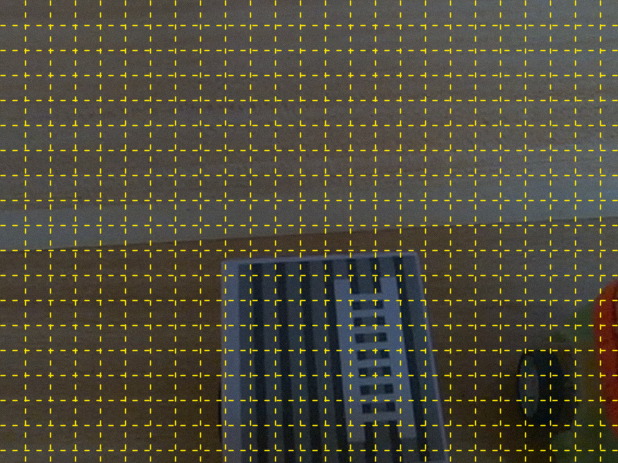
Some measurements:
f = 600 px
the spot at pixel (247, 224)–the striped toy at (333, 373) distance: 6.2cm
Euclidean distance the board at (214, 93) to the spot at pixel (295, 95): 1.9cm
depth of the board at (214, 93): 14.0cm
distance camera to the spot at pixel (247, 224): 12.3cm
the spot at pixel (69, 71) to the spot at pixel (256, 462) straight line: 11.4cm
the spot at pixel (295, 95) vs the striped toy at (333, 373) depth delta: 7.3cm
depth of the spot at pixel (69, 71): 14.3cm
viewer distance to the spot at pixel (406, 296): 7.2cm
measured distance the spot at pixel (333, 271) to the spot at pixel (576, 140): 8.4cm
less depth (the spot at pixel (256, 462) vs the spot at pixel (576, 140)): the spot at pixel (256, 462)
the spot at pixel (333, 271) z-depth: 7.6cm
